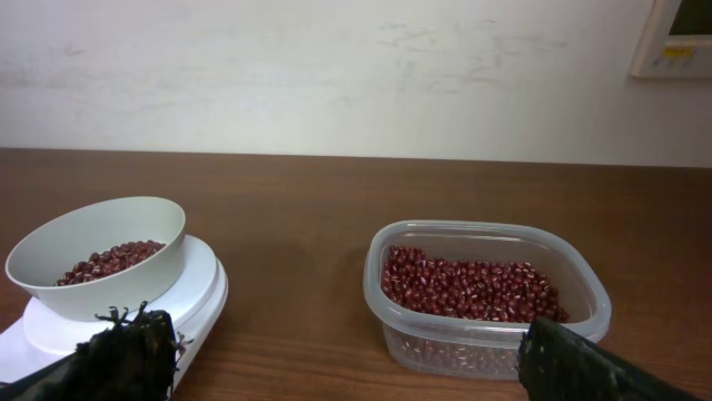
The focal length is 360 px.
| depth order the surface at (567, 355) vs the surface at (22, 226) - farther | The surface at (22, 226) |
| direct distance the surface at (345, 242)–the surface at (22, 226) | 41 centimeters |
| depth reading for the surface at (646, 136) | 56 centimeters |
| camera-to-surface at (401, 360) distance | 27 centimeters |
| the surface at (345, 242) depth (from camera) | 42 centimeters |
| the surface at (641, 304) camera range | 33 centimeters |
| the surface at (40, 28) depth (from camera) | 58 centimeters |
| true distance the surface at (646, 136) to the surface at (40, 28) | 99 centimeters |
